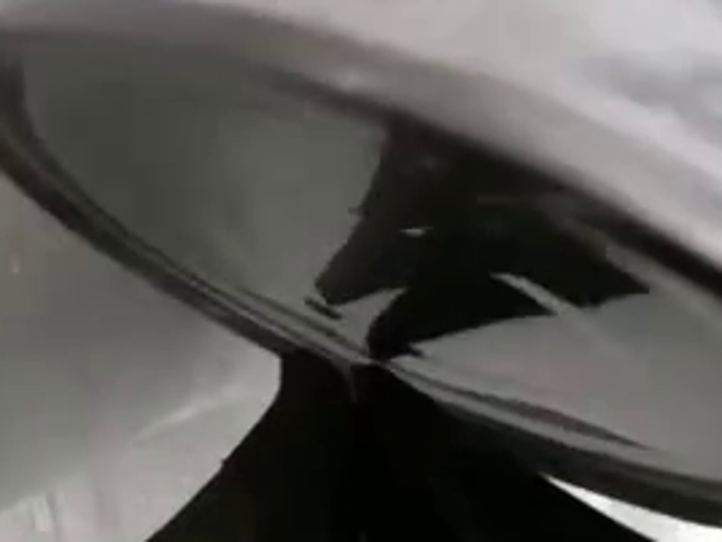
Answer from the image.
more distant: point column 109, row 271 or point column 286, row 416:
point column 109, row 271
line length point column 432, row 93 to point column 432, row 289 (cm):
2.7
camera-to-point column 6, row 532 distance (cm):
9.9
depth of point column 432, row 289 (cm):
7.8
